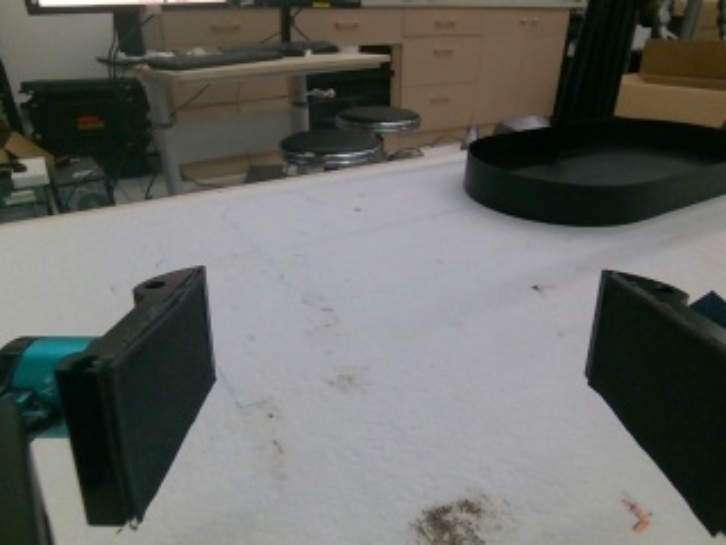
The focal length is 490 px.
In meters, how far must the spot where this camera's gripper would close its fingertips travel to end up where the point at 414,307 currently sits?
0.143

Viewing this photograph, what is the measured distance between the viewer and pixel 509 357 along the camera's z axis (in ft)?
0.716

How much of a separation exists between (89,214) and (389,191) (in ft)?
0.779

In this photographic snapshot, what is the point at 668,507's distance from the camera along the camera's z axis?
15.3 centimetres

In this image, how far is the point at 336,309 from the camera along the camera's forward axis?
0.829 feet

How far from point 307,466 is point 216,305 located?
0.117m

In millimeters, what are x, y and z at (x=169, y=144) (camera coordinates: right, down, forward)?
(-676, -447, 1697)

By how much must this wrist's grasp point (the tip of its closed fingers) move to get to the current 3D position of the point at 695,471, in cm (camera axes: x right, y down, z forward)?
(4.3, 2.2, -3.9)

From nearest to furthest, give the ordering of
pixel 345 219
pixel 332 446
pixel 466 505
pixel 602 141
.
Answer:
pixel 466 505 → pixel 332 446 → pixel 345 219 → pixel 602 141

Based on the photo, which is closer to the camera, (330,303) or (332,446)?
(332,446)

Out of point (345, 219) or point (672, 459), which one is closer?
point (672, 459)

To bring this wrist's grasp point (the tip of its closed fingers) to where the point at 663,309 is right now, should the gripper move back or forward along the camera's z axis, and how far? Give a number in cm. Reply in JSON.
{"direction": "back", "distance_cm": 3.1}

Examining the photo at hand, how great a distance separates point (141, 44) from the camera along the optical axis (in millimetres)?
1574

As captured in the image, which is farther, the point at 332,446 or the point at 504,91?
the point at 504,91

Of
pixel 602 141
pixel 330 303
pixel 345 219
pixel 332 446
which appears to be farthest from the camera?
pixel 602 141

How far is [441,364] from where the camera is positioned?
21.4 cm

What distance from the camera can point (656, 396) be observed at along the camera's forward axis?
84 millimetres

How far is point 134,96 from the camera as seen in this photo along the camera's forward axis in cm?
236.1

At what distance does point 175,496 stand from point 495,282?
194 mm

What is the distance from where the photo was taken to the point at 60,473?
6.43 inches

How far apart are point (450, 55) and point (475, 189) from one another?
2.911m

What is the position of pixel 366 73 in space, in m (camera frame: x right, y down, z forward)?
(0.018, -1.120, 2.775)

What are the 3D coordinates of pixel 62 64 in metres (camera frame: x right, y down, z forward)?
(-1.591, -1.099, 2.550)

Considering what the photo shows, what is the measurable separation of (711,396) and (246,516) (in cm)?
12.9

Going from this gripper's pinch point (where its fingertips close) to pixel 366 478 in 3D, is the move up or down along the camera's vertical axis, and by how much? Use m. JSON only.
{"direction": "down", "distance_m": 0.060}

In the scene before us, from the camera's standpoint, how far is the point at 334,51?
1812 mm

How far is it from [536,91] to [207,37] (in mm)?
2266
